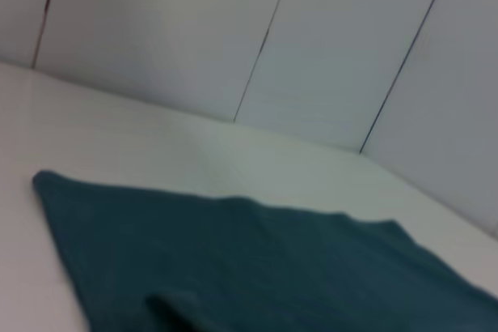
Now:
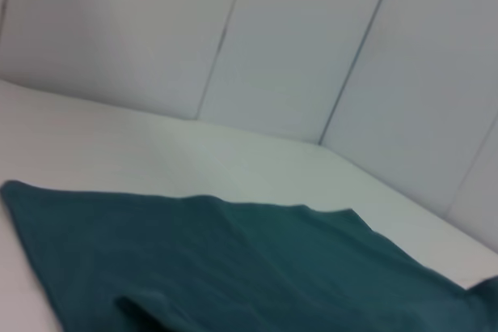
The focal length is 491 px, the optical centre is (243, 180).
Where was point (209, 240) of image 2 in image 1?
[245, 243]
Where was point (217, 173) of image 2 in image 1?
[254, 176]
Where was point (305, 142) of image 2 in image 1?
[345, 151]
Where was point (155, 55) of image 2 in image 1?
[196, 55]
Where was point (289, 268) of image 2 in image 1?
[329, 277]
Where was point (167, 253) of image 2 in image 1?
[201, 254]
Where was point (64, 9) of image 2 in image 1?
[108, 5]
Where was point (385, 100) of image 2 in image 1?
[431, 108]
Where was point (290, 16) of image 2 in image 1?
[335, 19]
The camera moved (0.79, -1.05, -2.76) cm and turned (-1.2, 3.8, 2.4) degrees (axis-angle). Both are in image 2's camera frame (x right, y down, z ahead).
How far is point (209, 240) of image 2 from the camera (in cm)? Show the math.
Same point in image 1: (245, 243)
Lens distortion: small
Without the rotation = (245, 243) rotated by (1.2, -3.8, -2.4) degrees = (215, 233)
Shift in y = 233 - 240 = -7 px, too small to triangulate
Estimated depth ≈ 54.2 cm
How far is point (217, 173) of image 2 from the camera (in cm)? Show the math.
Same point in image 1: (254, 176)
Lens distortion: small
Without the rotation = (254, 176) rotated by (1.2, -3.8, -2.4) degrees = (221, 166)
Shift in y = 166 - 173 = -7 px, too small to triangulate
Estimated depth ≈ 77.8 cm
